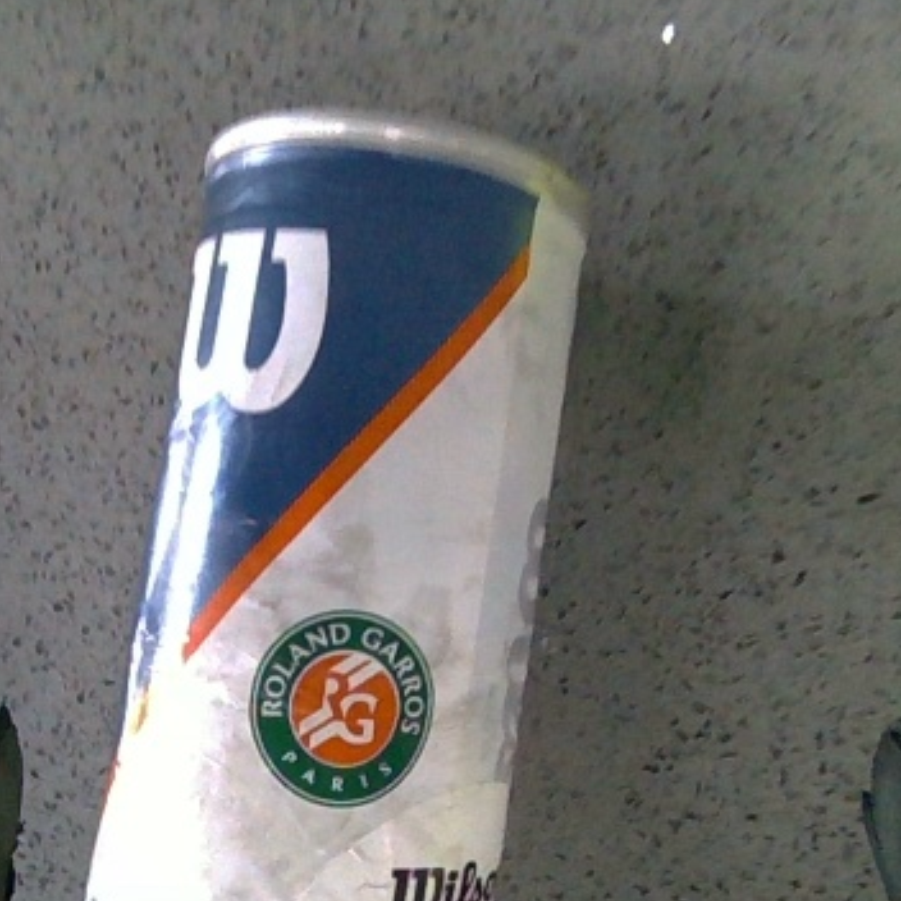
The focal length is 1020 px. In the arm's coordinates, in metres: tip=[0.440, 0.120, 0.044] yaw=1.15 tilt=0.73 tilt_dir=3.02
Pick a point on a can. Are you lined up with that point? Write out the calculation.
Can: pixel (300, 848)
Going straight down, the gripper lands at: (498, 722)
Error right in the image ≈ -0.029 m
Error up in the image ≈ -0.020 m
Image right, in the arm's axes = (cos(yaw), sin(yaw)) = (cos(1.15), sin(1.15)) = (0.408, 0.913)
Image up, in the arm's axes = (-sin(yaw), cos(yaw)) = (-0.913, 0.408)
Move = error right · image right + error up · image up = -0.029 · (0.408, 0.913) + (-0.020) · (-0.913, 0.408) = (0.006, -0.035) m
New position = tip + move = (0.440, 0.120) + (0.006, -0.035) = (0.446, 0.085) m
Length of the move = √(0.006² + (-0.035)²) = 0.036 m
Lined up (within 0.02 m)? 0.036 ≥ 0.02, so no
